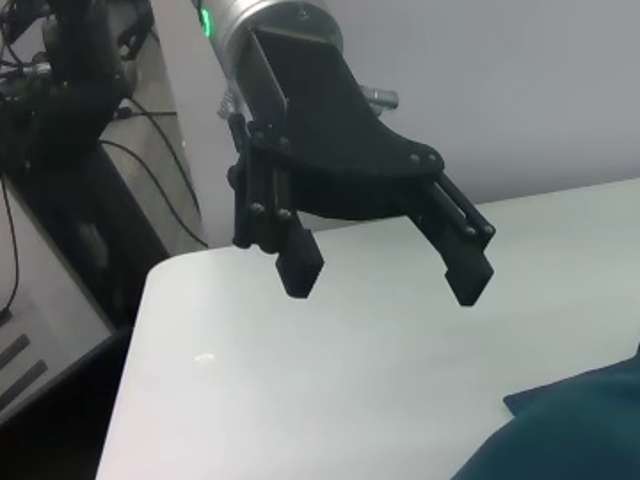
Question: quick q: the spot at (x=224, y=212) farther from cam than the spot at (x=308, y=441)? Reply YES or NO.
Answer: YES

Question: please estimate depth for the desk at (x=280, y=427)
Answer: ~60.7 cm

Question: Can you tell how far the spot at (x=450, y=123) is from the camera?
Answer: ~82.1 cm

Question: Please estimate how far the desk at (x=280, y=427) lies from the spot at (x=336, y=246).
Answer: ~22.7 cm

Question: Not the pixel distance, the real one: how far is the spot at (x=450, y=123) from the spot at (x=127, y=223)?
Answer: ~110.2 cm

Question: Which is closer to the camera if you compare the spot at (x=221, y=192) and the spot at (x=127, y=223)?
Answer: The spot at (x=221, y=192)

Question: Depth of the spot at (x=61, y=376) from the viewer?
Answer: ~75.3 cm

